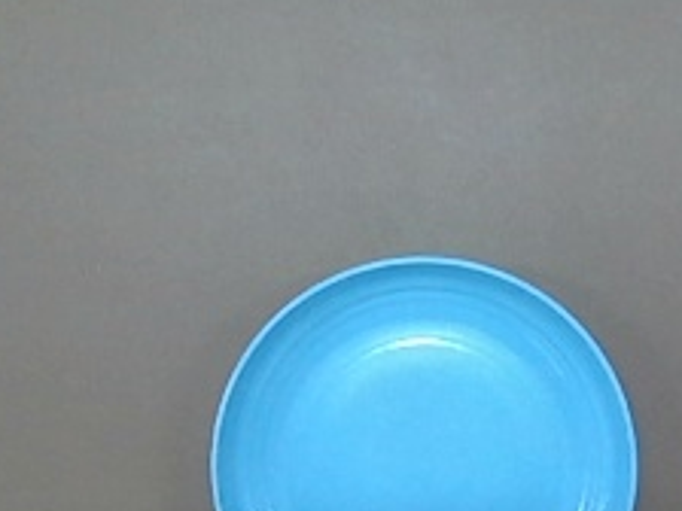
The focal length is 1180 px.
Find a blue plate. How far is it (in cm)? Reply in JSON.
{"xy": [421, 466], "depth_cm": 56.5}
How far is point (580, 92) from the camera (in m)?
0.558
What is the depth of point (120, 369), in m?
0.572
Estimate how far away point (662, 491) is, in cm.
57.1
